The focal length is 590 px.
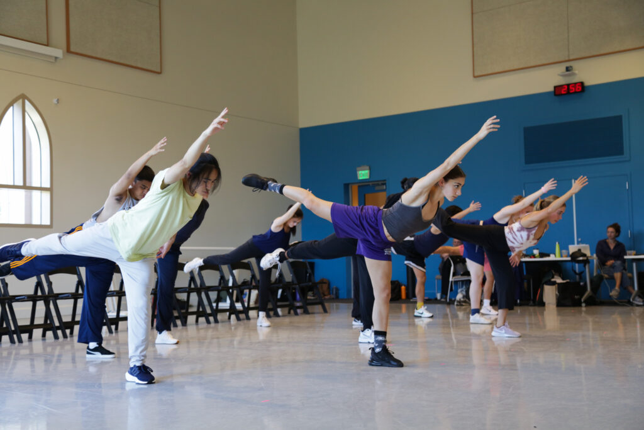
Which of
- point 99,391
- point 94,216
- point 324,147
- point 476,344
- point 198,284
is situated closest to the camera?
point 99,391

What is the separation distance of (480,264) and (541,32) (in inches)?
274

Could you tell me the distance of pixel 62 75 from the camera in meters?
9.98

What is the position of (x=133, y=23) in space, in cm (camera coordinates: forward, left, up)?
(1102, 355, 360)

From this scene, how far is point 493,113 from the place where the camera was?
1201 cm

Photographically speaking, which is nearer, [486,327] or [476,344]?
[476,344]

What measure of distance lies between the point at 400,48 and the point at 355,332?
8.88 m

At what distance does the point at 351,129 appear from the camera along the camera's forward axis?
13.9 meters

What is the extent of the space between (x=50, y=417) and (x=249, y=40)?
11864 mm

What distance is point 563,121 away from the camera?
11.2m

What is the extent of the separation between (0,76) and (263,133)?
5.83 m

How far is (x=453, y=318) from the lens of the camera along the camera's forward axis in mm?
7422

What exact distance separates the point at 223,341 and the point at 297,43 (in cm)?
1084

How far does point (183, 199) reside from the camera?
342cm

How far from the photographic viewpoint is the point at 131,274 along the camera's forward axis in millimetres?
3541

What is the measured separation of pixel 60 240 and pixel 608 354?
3836 mm

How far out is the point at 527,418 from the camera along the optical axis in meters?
2.53

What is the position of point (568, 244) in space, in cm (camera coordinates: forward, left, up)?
(1111, -467, -56)

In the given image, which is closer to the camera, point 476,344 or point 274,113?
point 476,344

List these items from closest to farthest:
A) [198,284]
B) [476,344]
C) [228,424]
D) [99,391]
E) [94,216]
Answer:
[228,424] < [99,391] < [94,216] < [476,344] < [198,284]

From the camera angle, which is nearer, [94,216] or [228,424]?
[228,424]

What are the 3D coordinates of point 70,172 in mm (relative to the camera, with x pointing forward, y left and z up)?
(10000, 4303, 731)

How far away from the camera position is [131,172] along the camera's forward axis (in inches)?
145
